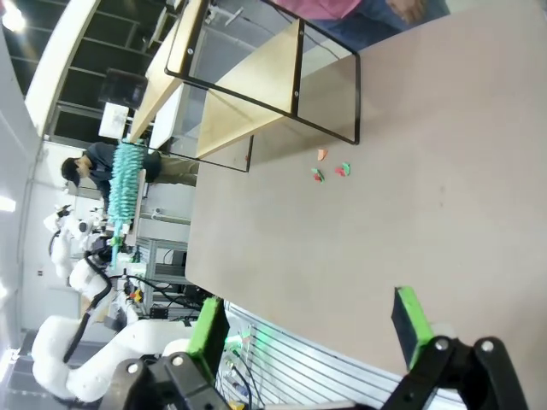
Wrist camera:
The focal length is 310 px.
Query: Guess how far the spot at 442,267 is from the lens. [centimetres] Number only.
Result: 38.1
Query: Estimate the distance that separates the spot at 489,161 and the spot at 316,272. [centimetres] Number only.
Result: 37.2
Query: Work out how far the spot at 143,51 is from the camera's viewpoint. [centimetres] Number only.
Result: 468.2
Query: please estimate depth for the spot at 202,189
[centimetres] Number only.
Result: 112.2
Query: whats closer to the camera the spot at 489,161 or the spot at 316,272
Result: spot at 489,161
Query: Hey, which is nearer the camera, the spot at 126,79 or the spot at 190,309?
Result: spot at 126,79
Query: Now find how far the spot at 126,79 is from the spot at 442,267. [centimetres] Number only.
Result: 67.8
